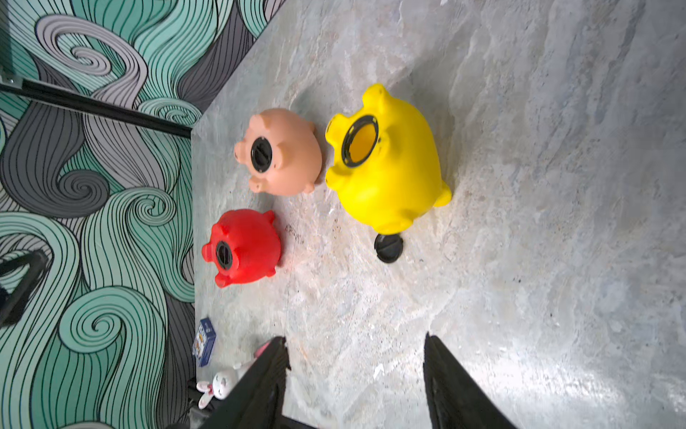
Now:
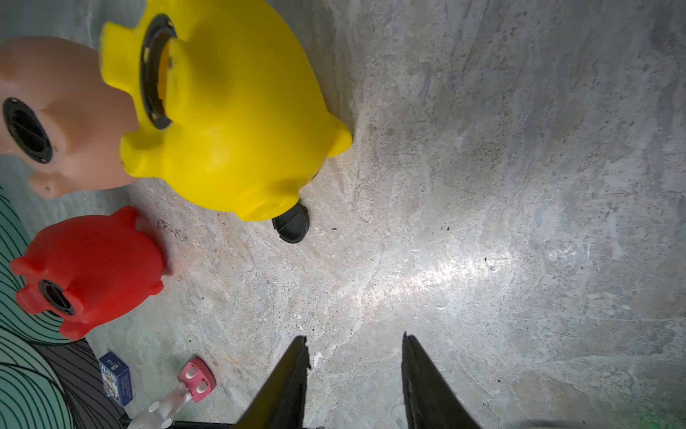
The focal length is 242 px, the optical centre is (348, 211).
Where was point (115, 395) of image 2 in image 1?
[199, 354]
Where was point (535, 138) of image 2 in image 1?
[603, 225]
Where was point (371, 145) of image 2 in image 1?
[464, 205]
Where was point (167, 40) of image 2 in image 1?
[364, 126]
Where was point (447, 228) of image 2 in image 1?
[518, 281]
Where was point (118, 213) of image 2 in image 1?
[266, 213]
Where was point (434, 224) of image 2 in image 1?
[507, 275]
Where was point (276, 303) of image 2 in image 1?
[356, 310]
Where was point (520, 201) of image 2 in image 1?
[587, 271]
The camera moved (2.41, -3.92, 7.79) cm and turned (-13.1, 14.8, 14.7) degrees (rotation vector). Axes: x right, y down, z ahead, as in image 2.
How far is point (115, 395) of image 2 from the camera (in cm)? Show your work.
Match in image 1: (199, 354)
Lens distortion: small, but non-square pixels can throw off triangulation
Depth ~ 44.7 cm
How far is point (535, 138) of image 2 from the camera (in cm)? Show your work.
Match in image 1: (603, 225)
Lens distortion: small
Without the rotation = (603, 225) rotated by (13.1, -14.8, -14.7) degrees = (494, 124)
Shift in x = 494 - 535 = -41 px
Pixels from centre = 494 - 348 = 146 px
Depth = (focal length * move right - pixels from centre * move ahead) / shift = (242 * 2.41 - 146 * 7.79) / (-41) = (583.22 - 1137.34) / (-41) = -554.12 / (-41) = 13.5 cm
